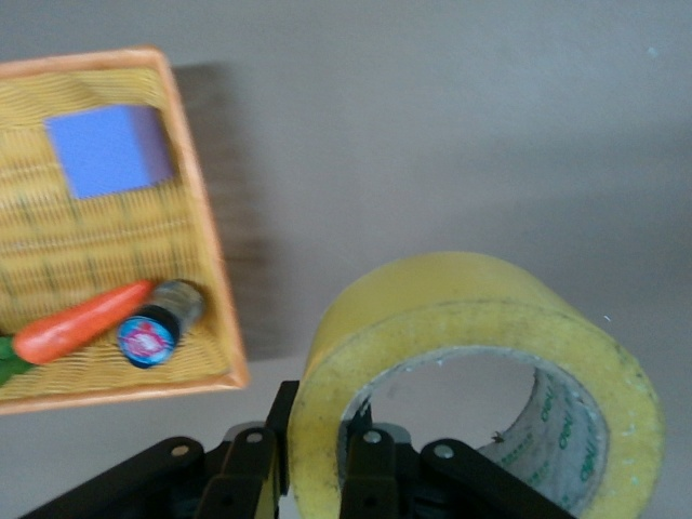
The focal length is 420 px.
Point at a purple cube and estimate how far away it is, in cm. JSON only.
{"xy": [111, 148], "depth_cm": 31.2}
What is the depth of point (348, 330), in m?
0.118
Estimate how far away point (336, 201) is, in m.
0.398
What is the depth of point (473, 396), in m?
0.468
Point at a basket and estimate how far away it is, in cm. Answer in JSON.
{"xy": [68, 249], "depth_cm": 39.8}
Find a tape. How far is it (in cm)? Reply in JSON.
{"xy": [585, 440], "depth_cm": 13.0}
